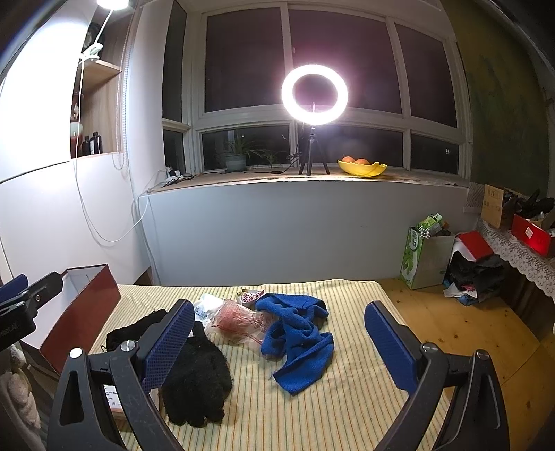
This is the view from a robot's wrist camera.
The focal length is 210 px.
[request] How far from the camera would you say the point at x=104, y=292 is?
[reply] 14.4 inches
[request] Report the depth value at the point at x=339, y=379.
[reply] 9.6 inches
[request] Find the depth of the point at x=212, y=289.
[reply] 18.5 inches
